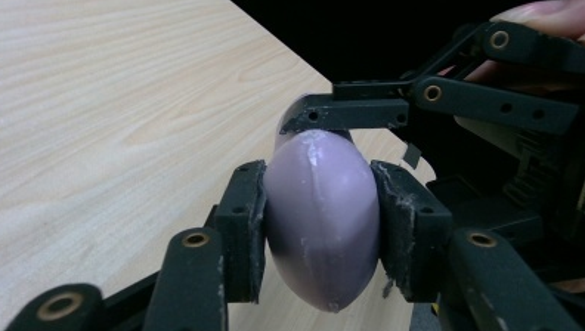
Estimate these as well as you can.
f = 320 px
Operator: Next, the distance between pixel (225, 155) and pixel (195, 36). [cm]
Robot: ~17 centimetres
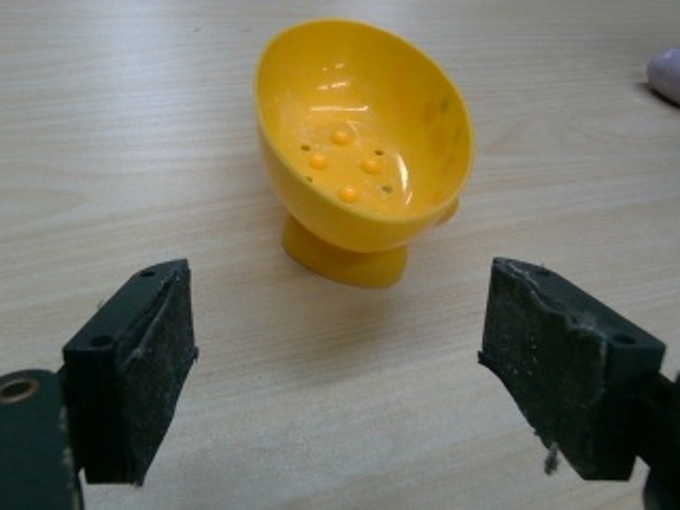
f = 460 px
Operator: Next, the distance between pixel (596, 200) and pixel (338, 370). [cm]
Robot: ~18 centimetres
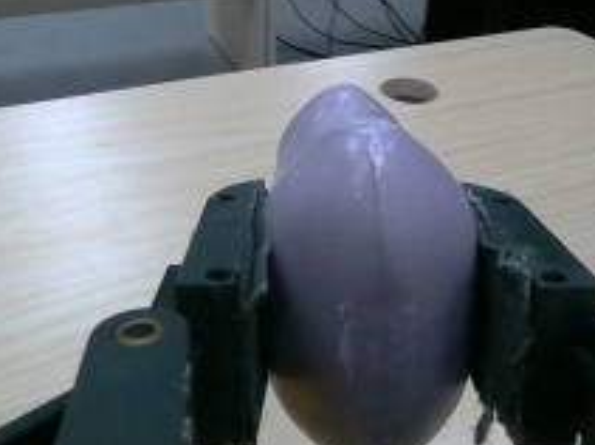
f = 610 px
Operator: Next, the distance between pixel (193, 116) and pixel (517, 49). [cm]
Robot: ~35 centimetres
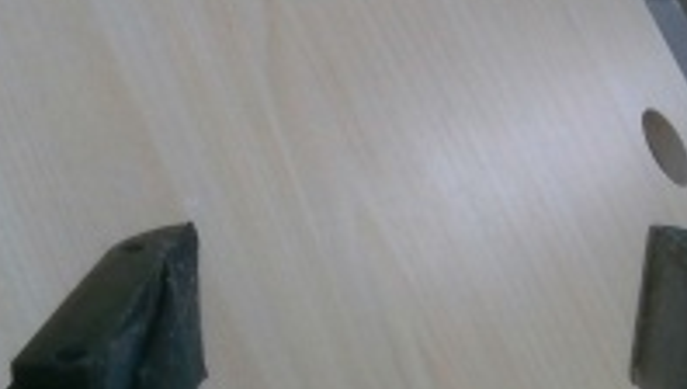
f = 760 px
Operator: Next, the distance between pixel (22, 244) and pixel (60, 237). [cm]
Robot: ~1 centimetre
